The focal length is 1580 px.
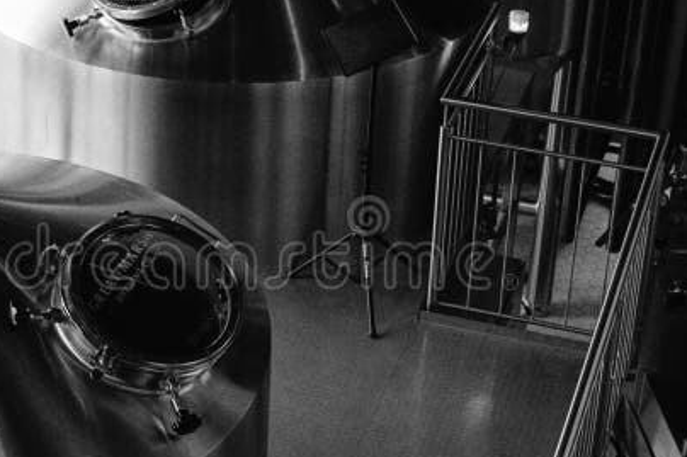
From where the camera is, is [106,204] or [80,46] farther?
[80,46]

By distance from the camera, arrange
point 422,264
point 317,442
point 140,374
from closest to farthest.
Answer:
1. point 140,374
2. point 317,442
3. point 422,264

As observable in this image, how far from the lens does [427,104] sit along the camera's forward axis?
21.2 ft

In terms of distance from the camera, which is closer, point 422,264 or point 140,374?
point 140,374

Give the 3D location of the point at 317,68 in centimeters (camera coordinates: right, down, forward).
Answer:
(-10, -62, 611)

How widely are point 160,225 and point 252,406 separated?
66 cm

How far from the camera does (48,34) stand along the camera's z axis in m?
6.17

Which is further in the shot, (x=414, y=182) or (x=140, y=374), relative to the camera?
(x=414, y=182)

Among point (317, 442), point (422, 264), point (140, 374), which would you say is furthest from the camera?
point (422, 264)

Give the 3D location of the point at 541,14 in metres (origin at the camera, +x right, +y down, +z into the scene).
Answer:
(1.17, -1.27, 9.48)

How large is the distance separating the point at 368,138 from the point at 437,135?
428 mm

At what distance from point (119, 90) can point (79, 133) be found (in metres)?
0.29

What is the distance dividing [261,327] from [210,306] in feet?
0.71

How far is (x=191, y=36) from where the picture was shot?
20.0 feet

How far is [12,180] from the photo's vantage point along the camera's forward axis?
4.64 m

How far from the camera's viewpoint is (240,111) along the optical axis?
6054mm

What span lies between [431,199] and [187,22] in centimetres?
133

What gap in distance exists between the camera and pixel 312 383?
592 centimetres

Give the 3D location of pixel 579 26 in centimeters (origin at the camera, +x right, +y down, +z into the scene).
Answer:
(139, -120, 949)

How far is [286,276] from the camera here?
21.3 feet

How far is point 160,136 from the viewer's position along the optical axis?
20.1 ft

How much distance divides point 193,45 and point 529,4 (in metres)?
3.85

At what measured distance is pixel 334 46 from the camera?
6.17 m
